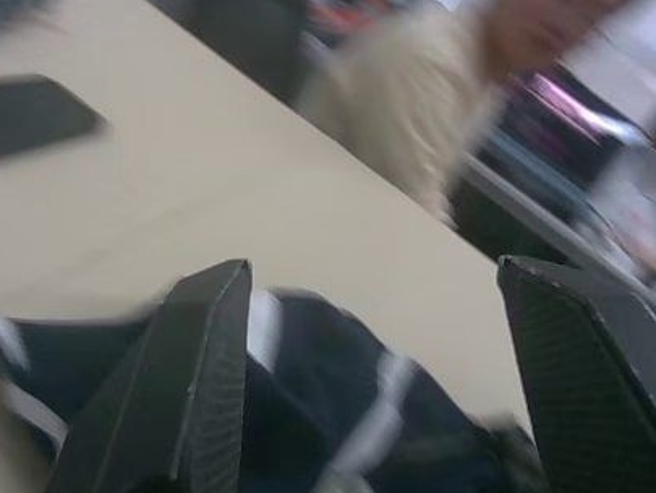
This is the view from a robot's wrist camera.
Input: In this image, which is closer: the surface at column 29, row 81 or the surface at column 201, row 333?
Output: the surface at column 201, row 333
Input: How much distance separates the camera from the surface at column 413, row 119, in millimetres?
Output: roughly 876 mm
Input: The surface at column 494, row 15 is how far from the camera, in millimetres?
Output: roughly 946 mm
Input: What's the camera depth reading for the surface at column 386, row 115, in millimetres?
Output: roughly 868 mm
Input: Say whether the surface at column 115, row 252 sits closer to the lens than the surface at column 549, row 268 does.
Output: no
